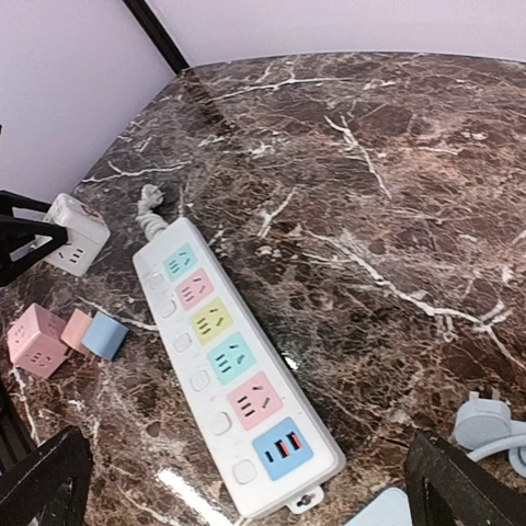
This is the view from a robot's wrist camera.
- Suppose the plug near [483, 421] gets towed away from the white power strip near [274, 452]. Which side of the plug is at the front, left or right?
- right
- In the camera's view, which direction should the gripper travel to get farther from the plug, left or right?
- left
